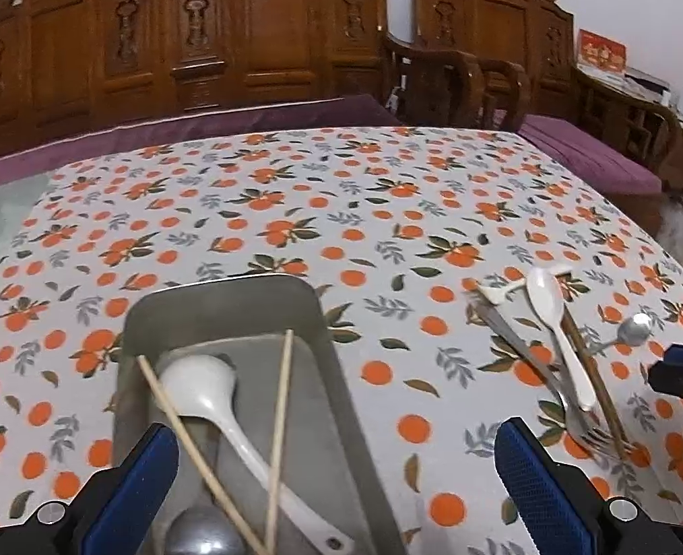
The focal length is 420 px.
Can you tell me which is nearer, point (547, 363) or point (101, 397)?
point (101, 397)

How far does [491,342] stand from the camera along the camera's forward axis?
304 millimetres

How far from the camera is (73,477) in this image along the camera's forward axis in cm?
19.3

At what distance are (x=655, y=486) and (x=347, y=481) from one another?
0.220 meters

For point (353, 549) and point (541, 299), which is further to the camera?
point (541, 299)

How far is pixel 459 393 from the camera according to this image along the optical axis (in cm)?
26.5

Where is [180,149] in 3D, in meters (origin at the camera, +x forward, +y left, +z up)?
(0.591, 0.249, 0.203)

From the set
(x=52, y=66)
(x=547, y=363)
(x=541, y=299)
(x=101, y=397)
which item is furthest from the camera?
(x=52, y=66)

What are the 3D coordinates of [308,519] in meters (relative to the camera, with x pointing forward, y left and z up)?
(0.187, 0.017, -0.124)

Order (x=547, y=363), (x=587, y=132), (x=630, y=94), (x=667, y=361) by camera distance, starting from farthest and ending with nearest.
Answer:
1. (x=587, y=132)
2. (x=630, y=94)
3. (x=547, y=363)
4. (x=667, y=361)

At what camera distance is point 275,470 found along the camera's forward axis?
0.207 meters

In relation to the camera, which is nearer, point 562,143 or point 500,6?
point 562,143

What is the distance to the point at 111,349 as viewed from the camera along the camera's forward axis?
276mm

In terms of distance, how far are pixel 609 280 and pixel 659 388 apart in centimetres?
23.5

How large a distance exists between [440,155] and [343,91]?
2.458 feet

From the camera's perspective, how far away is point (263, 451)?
22.2 centimetres

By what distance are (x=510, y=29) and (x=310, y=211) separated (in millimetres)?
1338

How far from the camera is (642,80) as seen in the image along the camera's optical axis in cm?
132.2

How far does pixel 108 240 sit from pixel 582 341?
46.6 cm

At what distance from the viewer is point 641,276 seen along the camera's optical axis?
0.396 m

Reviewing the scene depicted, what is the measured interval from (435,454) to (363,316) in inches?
4.94

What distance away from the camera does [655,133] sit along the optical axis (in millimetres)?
1028

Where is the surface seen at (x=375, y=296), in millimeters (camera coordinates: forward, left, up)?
(339, -28, -16)
